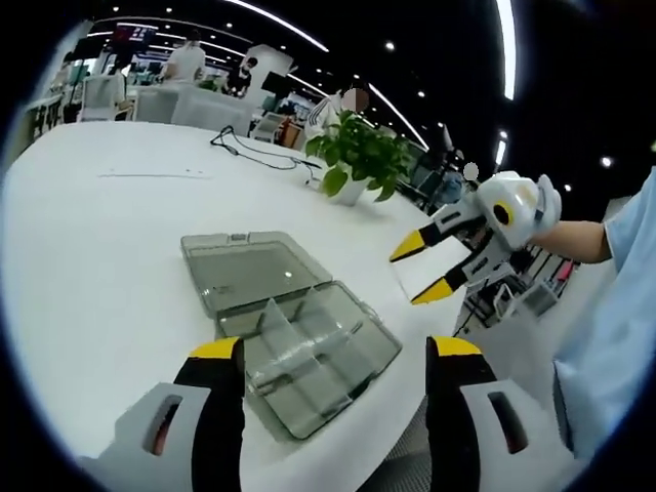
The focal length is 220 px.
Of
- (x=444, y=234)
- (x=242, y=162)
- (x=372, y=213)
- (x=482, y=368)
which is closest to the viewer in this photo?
(x=482, y=368)

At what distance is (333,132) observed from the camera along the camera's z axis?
65.5cm

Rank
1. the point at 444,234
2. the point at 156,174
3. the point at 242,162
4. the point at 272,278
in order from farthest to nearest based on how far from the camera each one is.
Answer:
the point at 242,162 > the point at 156,174 > the point at 272,278 > the point at 444,234

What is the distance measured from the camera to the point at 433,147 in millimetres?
1890

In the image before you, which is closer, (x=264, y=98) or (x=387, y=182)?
(x=387, y=182)

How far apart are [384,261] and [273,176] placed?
412 millimetres

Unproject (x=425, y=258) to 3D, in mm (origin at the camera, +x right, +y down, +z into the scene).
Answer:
(311, 47, 684)

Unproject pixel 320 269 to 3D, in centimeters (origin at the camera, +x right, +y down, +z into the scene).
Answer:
(-1.7, 3.2, 28.3)

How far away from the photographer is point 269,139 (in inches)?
105.67

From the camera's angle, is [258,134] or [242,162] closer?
[242,162]

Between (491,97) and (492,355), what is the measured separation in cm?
421.8

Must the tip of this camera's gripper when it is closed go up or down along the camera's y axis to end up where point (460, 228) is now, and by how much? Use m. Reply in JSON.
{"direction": "up", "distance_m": 0.078}

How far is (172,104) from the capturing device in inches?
24.39

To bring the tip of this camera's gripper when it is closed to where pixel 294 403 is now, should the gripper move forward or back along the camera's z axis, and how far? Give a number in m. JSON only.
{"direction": "forward", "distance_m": 0.037}

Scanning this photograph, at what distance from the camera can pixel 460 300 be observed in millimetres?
543

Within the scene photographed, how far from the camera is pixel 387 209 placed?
1034 mm

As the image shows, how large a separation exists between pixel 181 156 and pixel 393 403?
26.79 inches

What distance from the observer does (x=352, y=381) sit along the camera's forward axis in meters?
0.20

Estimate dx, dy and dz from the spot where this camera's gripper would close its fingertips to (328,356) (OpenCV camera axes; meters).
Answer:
(-0.009, 0.064, 0.101)

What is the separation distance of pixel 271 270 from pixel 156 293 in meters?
0.14

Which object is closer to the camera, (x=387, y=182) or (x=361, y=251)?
(x=361, y=251)

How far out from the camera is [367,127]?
622 mm

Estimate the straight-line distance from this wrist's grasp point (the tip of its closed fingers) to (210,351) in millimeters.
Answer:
71

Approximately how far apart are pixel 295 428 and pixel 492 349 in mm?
304

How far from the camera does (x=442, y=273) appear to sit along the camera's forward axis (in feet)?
2.17

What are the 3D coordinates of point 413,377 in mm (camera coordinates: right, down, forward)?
(108, 179, 238)

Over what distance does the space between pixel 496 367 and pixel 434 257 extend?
0.58m
